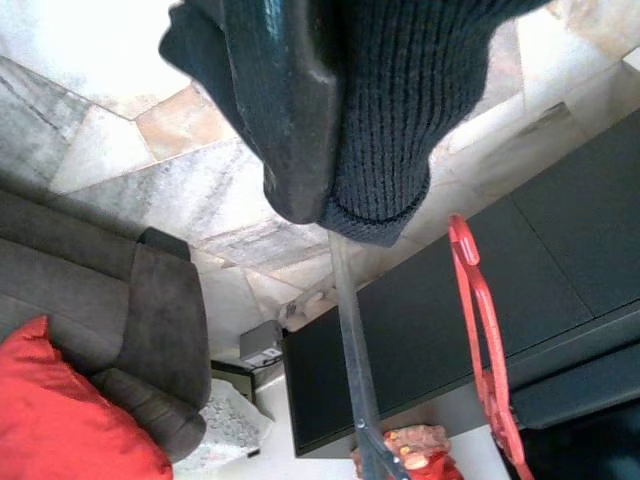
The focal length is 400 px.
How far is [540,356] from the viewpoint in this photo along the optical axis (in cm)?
70.9

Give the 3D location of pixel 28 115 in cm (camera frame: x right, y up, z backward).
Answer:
(-56.2, 25.1, -76.5)

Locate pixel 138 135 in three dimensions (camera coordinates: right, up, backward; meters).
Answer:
(-0.380, 0.231, -0.831)

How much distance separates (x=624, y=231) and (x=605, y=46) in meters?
0.462

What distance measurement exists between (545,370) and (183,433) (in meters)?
0.711

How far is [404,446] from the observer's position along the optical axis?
0.922 m

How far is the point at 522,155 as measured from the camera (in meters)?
1.073

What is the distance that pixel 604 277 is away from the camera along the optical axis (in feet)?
2.193

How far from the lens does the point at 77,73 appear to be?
72.3cm

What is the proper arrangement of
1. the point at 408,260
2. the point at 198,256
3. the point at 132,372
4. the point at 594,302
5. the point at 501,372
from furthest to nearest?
the point at 198,256, the point at 408,260, the point at 132,372, the point at 594,302, the point at 501,372

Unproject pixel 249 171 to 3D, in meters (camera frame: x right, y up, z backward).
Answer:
(-0.170, 0.178, -0.953)

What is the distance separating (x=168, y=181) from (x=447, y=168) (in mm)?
701

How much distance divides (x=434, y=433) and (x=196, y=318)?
627mm

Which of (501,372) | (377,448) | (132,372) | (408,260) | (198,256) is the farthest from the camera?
(198,256)

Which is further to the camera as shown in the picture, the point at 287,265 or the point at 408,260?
the point at 287,265

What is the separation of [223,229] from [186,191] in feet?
0.525

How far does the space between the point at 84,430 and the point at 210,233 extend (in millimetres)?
565

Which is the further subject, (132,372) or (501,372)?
(132,372)

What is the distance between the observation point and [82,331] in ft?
2.369

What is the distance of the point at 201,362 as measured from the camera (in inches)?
35.64

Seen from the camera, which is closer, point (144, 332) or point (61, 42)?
point (61, 42)

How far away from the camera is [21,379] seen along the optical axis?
2.024ft

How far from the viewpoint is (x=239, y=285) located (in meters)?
1.286
